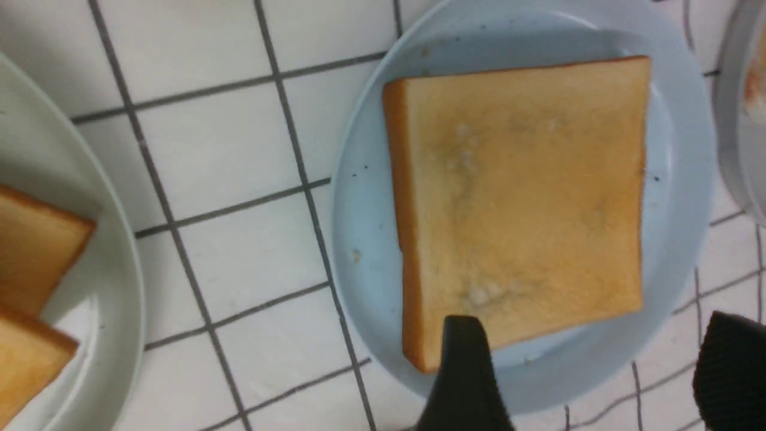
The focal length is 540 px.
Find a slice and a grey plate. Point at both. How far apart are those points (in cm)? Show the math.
Slice: pixel (517, 141), depth ≈ 22.0 cm
Grey plate: pixel (740, 133), depth ≈ 28.3 cm
Difference in the image plane ≈ 13.2 cm
Depth difference = 28.3 - 22.0 = 6.3 cm
Straight-line distance = √(difference in the image plane² + depth difference²) = √(13.2² + 6.3²) = 14.6 cm
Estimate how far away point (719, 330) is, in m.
0.114
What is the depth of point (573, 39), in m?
0.236
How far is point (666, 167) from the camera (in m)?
0.268
